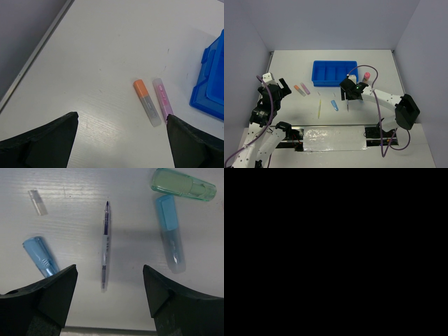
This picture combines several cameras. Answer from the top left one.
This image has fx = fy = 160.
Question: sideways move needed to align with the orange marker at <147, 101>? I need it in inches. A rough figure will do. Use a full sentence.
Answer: The off-center distance of the orange marker at <147, 101> from the gripper centerline is 2 in to the right.

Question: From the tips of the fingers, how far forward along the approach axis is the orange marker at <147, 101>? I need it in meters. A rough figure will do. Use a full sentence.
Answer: The approach-axis offset between the TCP and the orange marker at <147, 101> is 0.16 m.

